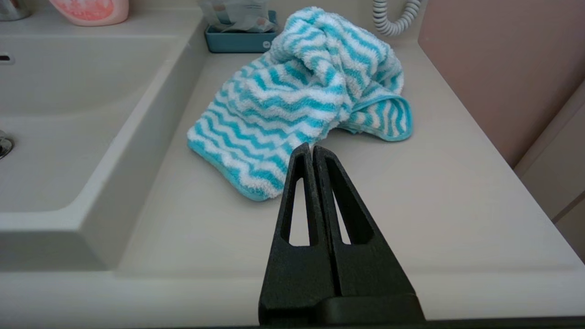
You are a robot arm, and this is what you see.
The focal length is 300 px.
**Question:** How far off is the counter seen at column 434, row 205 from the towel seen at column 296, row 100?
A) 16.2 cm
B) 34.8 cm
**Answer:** A

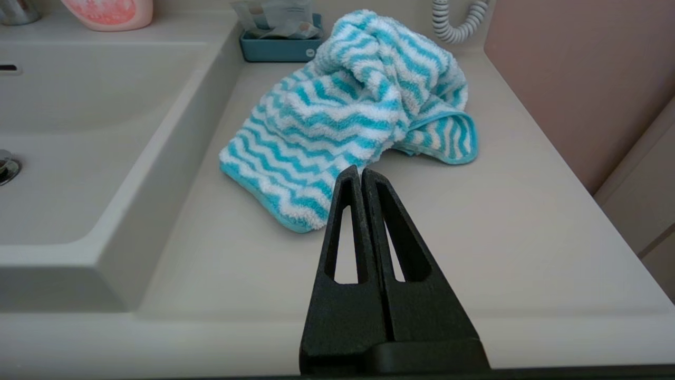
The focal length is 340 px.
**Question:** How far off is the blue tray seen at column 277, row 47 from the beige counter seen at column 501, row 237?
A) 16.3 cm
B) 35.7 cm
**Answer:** B

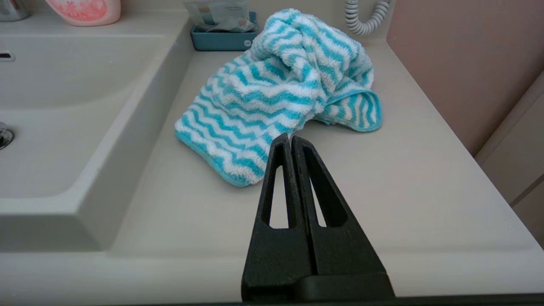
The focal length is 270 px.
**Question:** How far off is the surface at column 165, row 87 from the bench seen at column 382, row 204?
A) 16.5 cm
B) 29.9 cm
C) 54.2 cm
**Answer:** B

